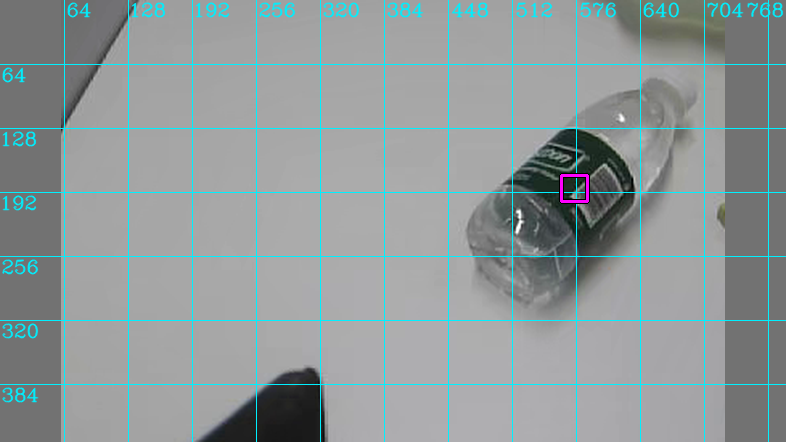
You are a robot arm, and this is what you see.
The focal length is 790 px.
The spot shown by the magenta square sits 28.2 cm from the gripper's fingertips.
